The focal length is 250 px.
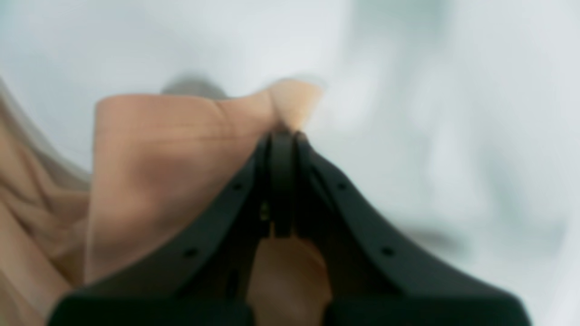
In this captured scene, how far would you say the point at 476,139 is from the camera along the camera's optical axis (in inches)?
4.76

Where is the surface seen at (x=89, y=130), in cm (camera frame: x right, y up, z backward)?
(-12.1, 2.0, -14.8)

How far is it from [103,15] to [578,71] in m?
0.239

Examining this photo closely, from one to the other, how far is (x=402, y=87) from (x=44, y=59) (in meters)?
0.204

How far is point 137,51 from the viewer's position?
5.59 inches

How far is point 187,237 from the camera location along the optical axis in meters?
0.063

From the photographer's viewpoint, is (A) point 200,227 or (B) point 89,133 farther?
(B) point 89,133

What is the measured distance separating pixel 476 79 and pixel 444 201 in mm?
61

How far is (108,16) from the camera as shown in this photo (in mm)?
139

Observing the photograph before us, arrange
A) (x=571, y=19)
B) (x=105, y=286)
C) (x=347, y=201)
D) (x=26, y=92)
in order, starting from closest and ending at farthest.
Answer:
(x=105, y=286) < (x=347, y=201) < (x=571, y=19) < (x=26, y=92)

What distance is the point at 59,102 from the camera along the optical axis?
147 millimetres

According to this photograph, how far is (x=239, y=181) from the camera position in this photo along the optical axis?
0.289 feet

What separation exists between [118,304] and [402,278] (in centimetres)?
5.1

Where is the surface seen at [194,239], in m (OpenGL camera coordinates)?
(-0.024, -0.019, -0.062)

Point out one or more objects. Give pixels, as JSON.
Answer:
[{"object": "T-shirt", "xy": [172, 149]}]

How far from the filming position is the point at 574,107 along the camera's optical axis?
0.108m

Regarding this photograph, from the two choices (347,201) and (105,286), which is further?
(347,201)

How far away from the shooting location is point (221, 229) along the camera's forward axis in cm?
6.6
